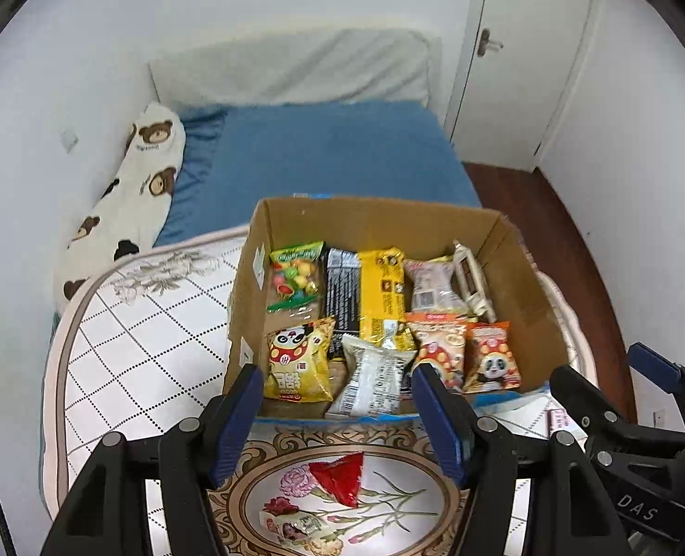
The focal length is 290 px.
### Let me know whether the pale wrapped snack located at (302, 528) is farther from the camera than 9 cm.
yes

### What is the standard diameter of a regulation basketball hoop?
A regulation basketball hoop has an inside diameter of 18 inches, or approximately 46 centimeters.

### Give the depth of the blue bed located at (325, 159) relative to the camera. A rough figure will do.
104 cm

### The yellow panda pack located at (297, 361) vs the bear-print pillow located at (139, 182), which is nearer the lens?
the yellow panda pack

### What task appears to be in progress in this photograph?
The robot appears to be sorting packaged snacks between the table and a cardboard box.

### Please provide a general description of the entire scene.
An open cardboard box containing assorted colorful packages stands on a table covered with a patterned cloth, and black robotic grippers extend in from the lower edge. A red package and another small package lie on the cloth in front of the box. Behind the table are a bed with blue bedding, a pillow decorated with bears, and a closed white door.

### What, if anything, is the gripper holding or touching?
The grippers do not appear to be holding anything.

